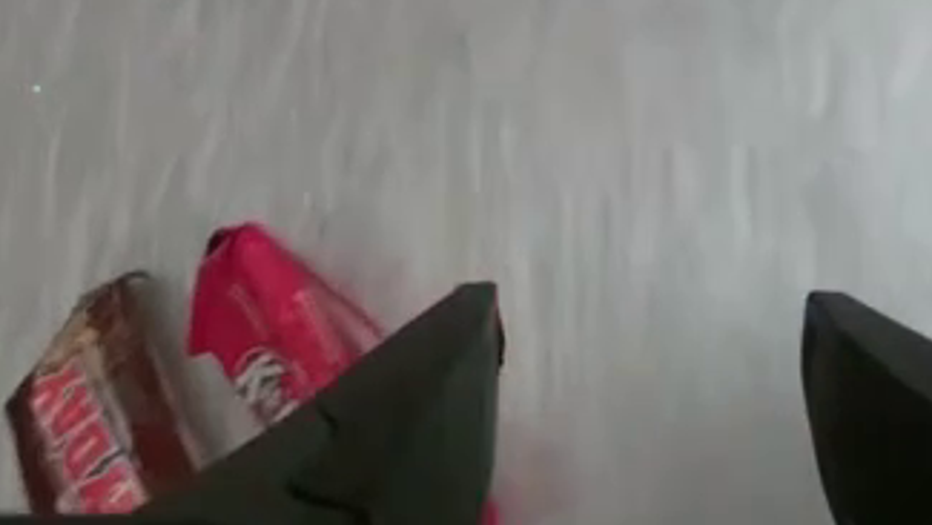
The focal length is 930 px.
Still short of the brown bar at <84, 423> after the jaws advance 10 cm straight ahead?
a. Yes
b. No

b.

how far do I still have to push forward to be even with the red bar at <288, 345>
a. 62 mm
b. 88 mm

a.

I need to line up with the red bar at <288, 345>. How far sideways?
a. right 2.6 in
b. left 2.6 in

b.

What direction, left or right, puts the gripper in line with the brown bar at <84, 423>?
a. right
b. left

b.

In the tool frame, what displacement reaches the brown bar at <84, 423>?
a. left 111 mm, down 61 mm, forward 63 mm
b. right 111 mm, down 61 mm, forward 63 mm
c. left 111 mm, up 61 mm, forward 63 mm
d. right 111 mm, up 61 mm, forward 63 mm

a.

